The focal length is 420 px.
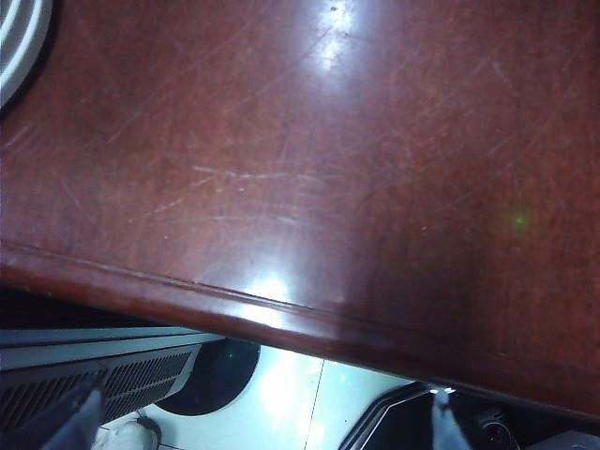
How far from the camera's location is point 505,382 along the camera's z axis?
0.170 metres

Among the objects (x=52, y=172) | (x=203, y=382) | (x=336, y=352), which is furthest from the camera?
(x=203, y=382)

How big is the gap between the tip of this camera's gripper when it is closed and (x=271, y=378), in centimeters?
83.5

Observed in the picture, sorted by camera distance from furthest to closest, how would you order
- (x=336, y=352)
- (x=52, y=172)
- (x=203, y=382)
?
(x=203, y=382) > (x=52, y=172) > (x=336, y=352)

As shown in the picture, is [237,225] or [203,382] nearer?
[237,225]

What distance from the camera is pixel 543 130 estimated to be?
191 millimetres

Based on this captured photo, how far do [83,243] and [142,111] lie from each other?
2.65 inches

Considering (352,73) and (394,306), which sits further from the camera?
(352,73)

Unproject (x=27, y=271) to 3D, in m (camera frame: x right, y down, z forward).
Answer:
(-0.125, 0.020, 0.190)

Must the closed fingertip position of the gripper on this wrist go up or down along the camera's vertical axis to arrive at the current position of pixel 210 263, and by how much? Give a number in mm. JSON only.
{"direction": "up", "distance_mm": 21}

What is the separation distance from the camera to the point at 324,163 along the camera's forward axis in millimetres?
194

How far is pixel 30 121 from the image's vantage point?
0.206m

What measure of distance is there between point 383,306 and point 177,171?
0.364 feet

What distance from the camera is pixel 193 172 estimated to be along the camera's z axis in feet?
0.644

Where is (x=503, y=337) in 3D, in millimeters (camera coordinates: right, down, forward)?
(80, 45, 174)

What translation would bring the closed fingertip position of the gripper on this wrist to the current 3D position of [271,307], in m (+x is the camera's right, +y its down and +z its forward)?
(-0.006, -0.003, 0.087)

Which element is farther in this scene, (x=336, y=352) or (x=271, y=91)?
(x=271, y=91)

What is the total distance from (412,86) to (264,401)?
80.8cm

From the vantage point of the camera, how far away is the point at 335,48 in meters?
0.206

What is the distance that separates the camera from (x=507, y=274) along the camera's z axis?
17.9cm

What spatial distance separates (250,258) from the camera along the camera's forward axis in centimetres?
18.6

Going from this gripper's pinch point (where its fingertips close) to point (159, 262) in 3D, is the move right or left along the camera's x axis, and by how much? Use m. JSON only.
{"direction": "left", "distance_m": 0.056}

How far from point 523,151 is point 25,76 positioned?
0.233 meters

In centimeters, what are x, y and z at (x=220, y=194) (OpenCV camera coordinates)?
(-4.0, -1.4, 19.3)

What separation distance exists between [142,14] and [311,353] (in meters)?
0.185

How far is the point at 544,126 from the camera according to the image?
19.1 centimetres

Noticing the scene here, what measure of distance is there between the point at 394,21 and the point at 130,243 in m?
0.162
